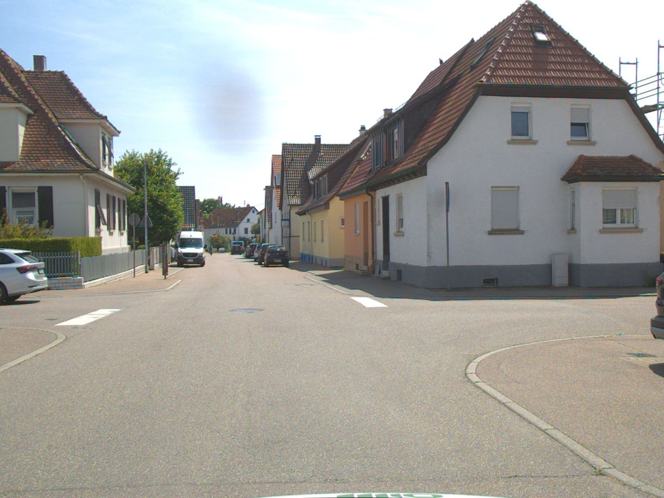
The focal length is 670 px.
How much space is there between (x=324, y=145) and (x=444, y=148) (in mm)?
48317

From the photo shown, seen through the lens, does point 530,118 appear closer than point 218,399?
No

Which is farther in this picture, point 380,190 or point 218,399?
point 380,190

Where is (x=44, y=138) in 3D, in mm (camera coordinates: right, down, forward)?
(-12265, -4500, 28983)

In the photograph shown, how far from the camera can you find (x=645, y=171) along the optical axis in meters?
21.6

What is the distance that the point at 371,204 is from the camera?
2931 centimetres

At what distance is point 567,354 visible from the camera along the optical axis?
31.1 ft

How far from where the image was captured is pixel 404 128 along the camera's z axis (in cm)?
2590

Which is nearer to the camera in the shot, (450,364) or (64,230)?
(450,364)

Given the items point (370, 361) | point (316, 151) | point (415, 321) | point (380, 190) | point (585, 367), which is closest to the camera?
point (585, 367)

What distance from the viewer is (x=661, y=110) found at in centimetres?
2449

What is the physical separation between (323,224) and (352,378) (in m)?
36.5

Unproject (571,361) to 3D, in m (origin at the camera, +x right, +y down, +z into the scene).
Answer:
(3.20, 1.43, 8.84)

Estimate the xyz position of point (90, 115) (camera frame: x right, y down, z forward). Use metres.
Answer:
(-11.46, -6.04, 32.18)

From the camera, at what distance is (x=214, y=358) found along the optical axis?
9052 millimetres

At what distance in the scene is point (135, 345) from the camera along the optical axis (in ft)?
33.3

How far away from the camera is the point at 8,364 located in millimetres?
8581

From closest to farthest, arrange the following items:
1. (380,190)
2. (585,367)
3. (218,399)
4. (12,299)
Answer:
1. (218,399)
2. (585,367)
3. (12,299)
4. (380,190)

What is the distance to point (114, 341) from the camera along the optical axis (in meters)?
10.6

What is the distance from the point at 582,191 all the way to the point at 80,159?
20085 millimetres

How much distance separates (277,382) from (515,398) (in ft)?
8.62

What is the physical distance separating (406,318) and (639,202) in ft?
40.1

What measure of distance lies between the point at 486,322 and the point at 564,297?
6.50m
